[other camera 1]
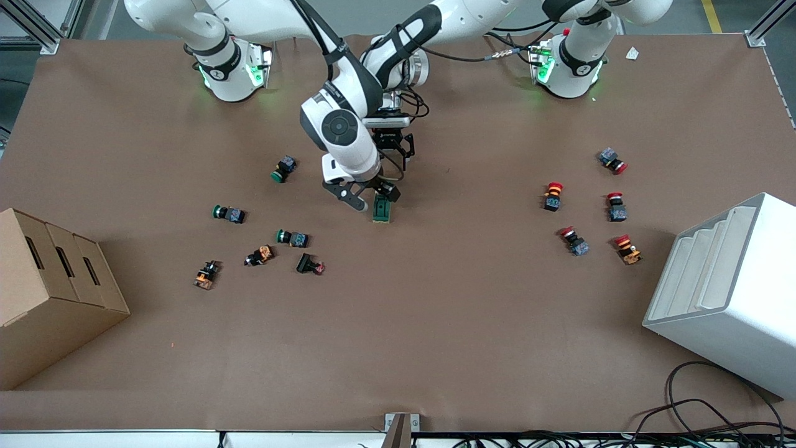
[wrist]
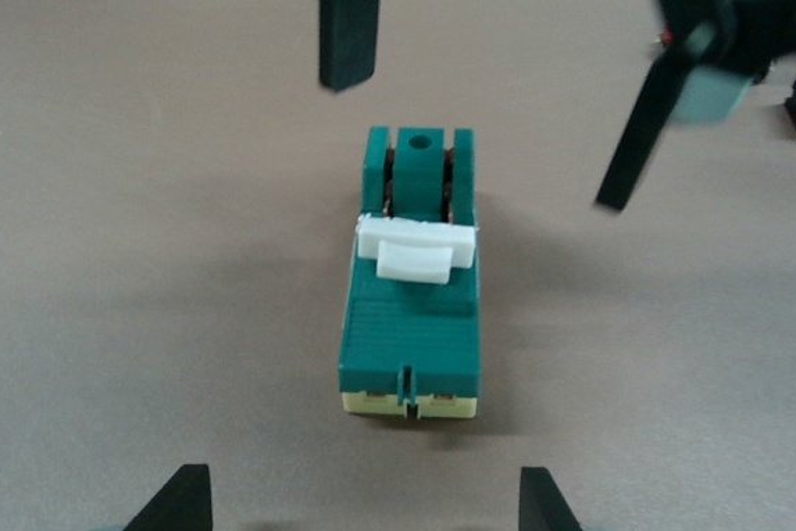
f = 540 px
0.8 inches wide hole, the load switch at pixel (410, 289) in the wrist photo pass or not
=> No.
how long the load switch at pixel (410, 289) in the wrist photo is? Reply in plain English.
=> Maybe 4.3 inches.
